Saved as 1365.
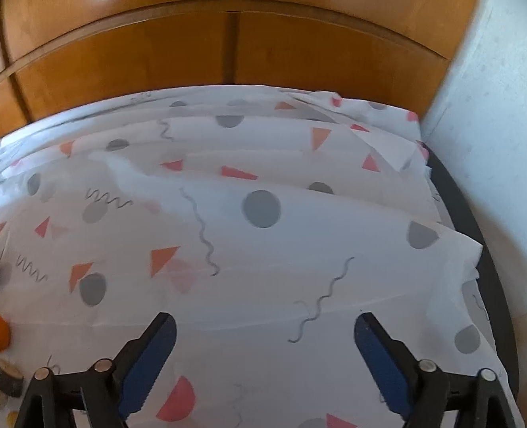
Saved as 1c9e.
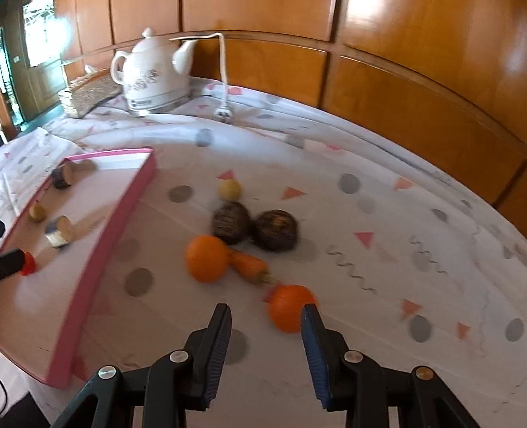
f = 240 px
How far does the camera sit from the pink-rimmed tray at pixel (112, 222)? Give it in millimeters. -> 215 mm or so.
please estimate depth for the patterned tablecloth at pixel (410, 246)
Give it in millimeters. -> Looks like 257 mm.
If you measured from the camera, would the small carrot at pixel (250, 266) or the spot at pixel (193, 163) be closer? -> The small carrot at pixel (250, 266) is closer to the camera.
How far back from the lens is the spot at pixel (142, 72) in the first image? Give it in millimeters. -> Close to 287 mm.
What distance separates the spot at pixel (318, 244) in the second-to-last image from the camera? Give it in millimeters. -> I'd estimate 190 mm.
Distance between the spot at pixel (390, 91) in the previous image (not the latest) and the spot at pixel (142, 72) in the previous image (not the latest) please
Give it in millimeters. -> I get 397 mm.
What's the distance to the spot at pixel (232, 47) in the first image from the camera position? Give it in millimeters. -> That's 284 mm.
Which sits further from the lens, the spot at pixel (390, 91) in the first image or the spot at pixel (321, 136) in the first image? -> The farther one is the spot at pixel (390, 91) in the first image.
